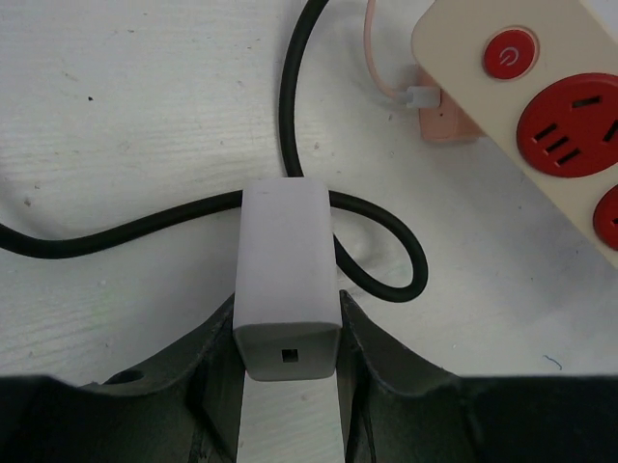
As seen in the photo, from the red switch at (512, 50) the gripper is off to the left.
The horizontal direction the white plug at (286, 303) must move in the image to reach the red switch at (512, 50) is right.
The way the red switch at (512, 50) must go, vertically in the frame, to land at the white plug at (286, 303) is down.
